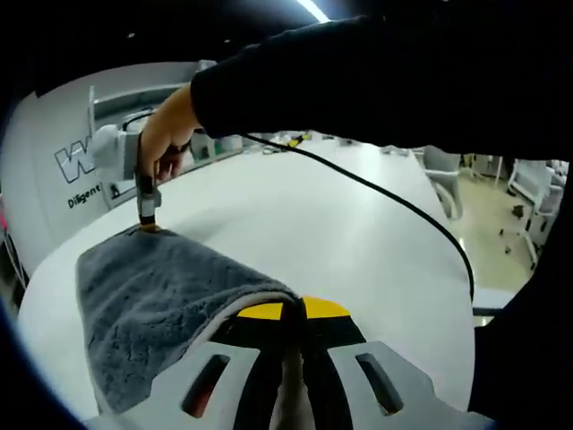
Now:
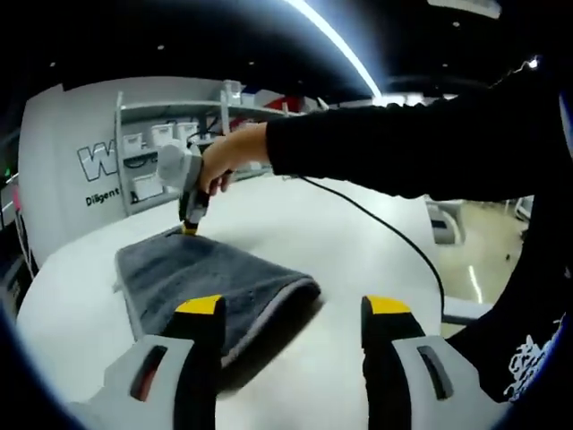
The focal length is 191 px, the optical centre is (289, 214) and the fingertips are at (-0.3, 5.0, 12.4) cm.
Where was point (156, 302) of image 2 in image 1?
[103, 325]
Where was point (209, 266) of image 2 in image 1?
[162, 271]
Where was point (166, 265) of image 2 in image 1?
[120, 273]
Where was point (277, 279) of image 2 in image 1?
[233, 289]
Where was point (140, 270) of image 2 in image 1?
[93, 282]
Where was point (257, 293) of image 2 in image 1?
[210, 309]
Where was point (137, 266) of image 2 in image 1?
[92, 276]
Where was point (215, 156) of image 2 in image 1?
[150, 131]
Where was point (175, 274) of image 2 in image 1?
[125, 285]
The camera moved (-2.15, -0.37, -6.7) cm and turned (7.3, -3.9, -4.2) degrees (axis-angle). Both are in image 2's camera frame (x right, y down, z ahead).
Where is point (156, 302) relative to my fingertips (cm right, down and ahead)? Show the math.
Same point in image 1: (103, 325)
Lens distortion: too large to triangulate
Depth by eye ≈ 15.5 cm
Right of the camera ≈ -14.7 cm
Down from the camera ≈ 9.7 cm
Offset = (right, down, depth) - fingertips = (-14.7, 9.7, 15.5) - (-0.3, 5.0, 12.4) = (-14.4, 4.7, 3.1) cm
Is that point where the fingertips would close? no
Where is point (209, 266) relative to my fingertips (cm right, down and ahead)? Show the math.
Same point in image 1: (162, 271)
Lens distortion: too large to triangulate
Depth by eye ≈ 23.0 cm
Right of the camera ≈ -10.5 cm
Down from the camera ≈ 6.9 cm
Offset = (right, down, depth) - fingertips = (-10.5, 6.9, 23.0) - (-0.3, 5.0, 12.4) = (-10.2, 1.9, 10.6) cm
Is that point where the fingertips would close? no
